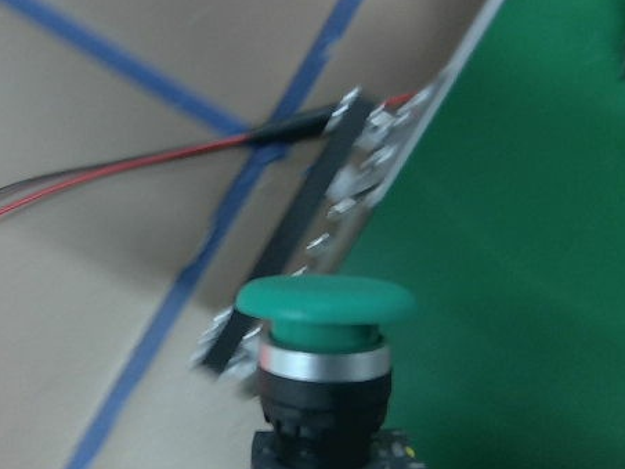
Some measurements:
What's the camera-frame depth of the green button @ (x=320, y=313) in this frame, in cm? 12.6
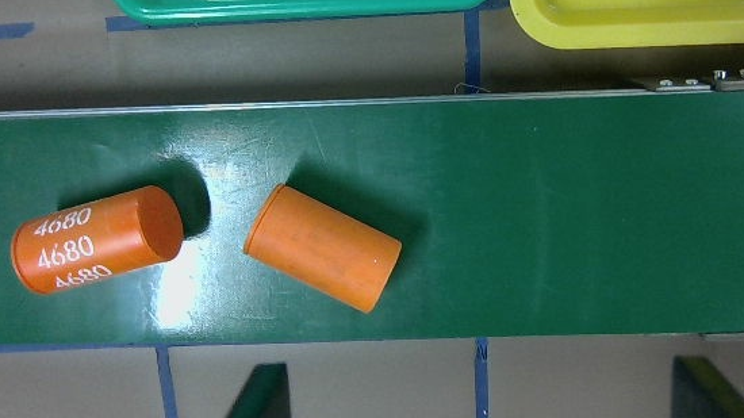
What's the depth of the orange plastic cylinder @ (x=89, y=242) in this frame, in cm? 35.8
